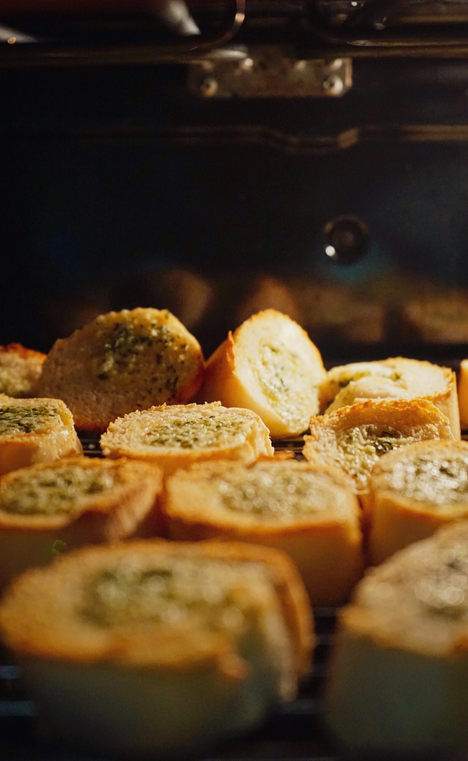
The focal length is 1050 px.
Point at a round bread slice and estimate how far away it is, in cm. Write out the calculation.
Position in the image: (275, 516)
Opposite edges: (167, 479), (361, 546)
Apparent size = √((361 − 167)² + (546 − 479)²) = 205 px
Physical size ≈ 6.7 cm
Depth = focal length × physical size ÷ apparent size = 1050 × 6.7 ÷ 205 = 34.3 cm
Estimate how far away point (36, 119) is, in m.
0.509
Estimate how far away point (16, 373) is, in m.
0.497
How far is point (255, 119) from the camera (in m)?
0.504
